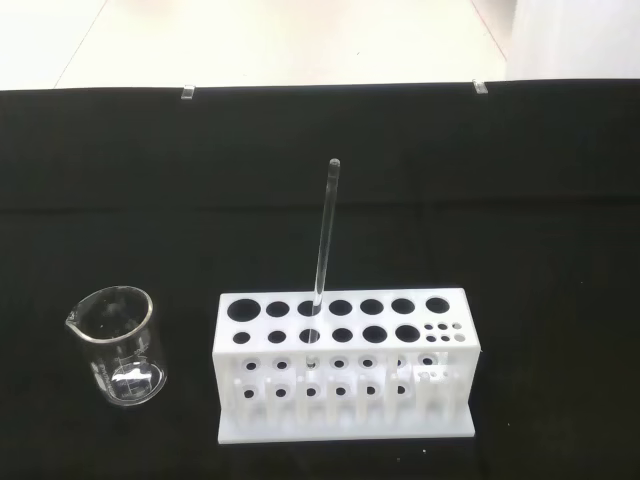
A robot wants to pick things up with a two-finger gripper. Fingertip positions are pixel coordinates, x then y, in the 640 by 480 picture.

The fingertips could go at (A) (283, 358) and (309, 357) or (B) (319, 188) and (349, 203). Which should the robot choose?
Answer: B

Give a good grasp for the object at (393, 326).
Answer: [[346, 184], [348, 207]]

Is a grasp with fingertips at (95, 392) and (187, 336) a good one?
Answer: No

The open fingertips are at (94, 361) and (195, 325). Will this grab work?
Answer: No

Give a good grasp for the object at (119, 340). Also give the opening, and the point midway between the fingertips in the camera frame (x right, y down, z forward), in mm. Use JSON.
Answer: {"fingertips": [[64, 353], [166, 318]], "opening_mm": 90, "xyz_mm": [-186, 86, 556]}

